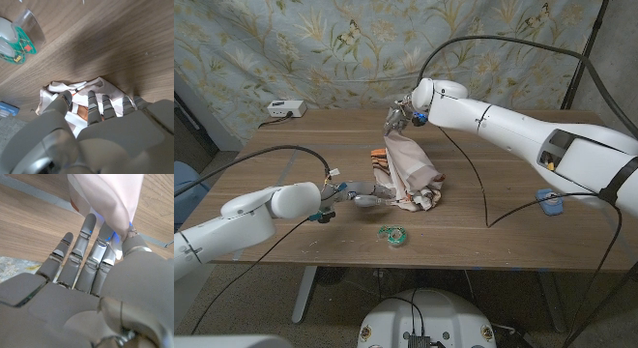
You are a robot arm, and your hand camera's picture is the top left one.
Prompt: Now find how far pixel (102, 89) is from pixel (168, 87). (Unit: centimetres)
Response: 9.9 cm

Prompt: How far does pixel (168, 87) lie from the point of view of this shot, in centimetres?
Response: 15.4 cm

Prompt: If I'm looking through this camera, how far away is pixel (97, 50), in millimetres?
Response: 134 mm

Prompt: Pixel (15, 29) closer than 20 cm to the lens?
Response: yes

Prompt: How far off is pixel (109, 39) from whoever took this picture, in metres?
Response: 0.119 m

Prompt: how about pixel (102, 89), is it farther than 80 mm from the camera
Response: yes

